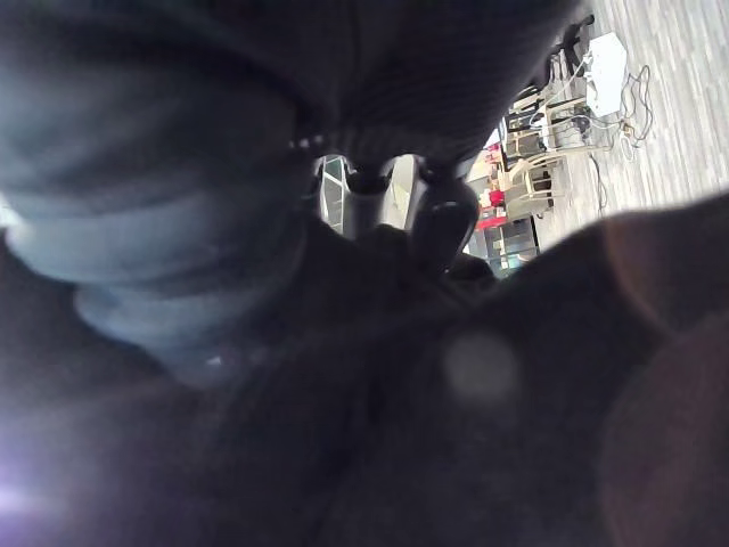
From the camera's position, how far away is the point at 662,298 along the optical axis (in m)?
0.076

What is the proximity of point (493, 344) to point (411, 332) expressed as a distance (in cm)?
1.9

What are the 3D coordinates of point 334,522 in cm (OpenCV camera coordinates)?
(-0.4, 4.1, 6.0)

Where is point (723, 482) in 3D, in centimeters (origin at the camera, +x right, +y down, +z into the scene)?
(6.6, 3.4, 5.9)

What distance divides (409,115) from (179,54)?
4.9cm

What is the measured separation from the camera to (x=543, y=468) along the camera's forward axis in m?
0.067

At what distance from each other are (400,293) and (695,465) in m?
0.065

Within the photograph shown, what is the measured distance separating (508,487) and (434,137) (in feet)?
0.254

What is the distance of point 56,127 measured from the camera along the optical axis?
43 mm

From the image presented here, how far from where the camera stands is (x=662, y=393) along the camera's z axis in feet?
0.240

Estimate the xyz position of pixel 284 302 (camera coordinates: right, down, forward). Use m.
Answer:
(-0.015, 0.003, 0.071)

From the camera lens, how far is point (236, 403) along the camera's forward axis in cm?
6.6

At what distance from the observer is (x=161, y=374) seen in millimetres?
68

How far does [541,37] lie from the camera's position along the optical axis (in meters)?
0.063

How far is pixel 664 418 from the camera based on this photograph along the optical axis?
0.229 feet

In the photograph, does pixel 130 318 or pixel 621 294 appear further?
pixel 621 294

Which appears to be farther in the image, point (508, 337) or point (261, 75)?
point (508, 337)

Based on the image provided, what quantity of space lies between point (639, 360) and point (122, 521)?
0.346 ft

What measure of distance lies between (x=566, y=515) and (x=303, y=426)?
5.1 centimetres

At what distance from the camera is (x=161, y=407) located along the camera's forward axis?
0.063m

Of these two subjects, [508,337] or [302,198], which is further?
[508,337]
